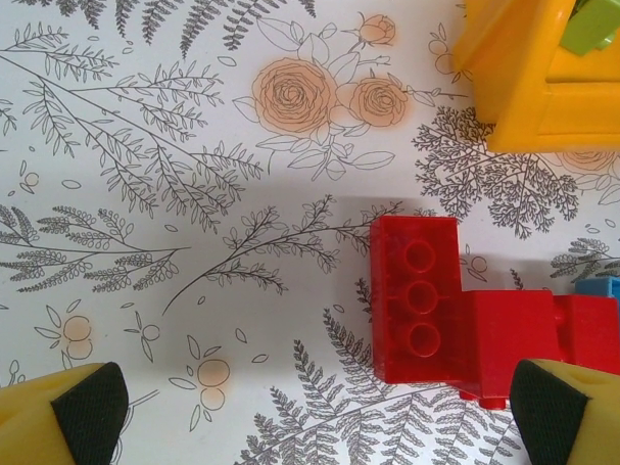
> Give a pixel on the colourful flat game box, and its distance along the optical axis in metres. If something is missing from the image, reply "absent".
absent
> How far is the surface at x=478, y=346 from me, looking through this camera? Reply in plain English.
The camera depth at the surface at x=478, y=346 is 0.143 m.
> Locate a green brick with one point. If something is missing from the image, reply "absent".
x=603, y=18
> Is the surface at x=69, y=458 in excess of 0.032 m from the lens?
yes
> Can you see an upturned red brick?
yes
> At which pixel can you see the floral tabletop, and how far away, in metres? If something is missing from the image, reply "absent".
x=163, y=142, 0.179 m
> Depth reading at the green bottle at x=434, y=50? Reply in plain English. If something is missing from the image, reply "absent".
absent
